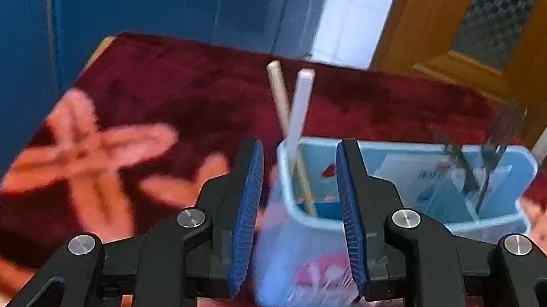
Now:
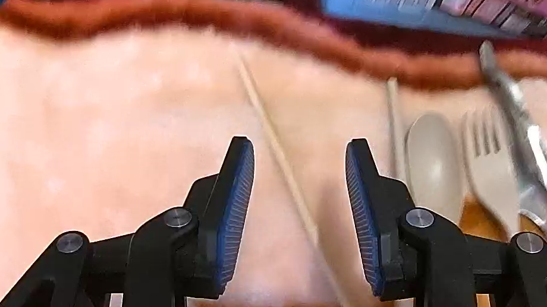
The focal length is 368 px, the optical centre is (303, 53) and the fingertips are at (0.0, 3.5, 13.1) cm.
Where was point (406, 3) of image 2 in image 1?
[328, 300]
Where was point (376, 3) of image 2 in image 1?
[300, 302]
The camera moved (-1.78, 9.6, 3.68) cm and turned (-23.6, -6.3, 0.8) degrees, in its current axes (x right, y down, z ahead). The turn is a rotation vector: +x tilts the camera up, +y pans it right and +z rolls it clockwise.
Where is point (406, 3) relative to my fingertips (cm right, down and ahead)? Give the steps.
Match in image 1: (328, 300)
Lens distortion: too large to triangulate
Depth ~ 20.2 cm
Right of the camera ~ 5.9 cm
Down from the camera ~ -2.8 cm
Offset = (right, down, depth) - fingertips = (5.9, -2.8, 20.2) - (0.0, 3.5, 13.1) = (5.9, -6.3, 7.1) cm
Would the fingertips close on that exact spot? no
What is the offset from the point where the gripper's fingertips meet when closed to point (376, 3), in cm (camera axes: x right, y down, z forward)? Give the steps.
Match in image 1: (300, 302)
Lens distortion: too large to triangulate
Depth ~ 20.5 cm
Right of the camera = (x - centre x) * depth / focal length = (376 - 303) * 20.5 / 368 = 4.1 cm
Down from the camera = (y - centre y) * depth / focal length = (3 - 53) * 20.5 / 368 = -2.8 cm
Offset = (right, down, depth) - fingertips = (4.1, -2.8, 20.5) - (0.0, 3.5, 13.1) = (4.1, -6.3, 7.4) cm
Would the fingertips close on that exact spot? no
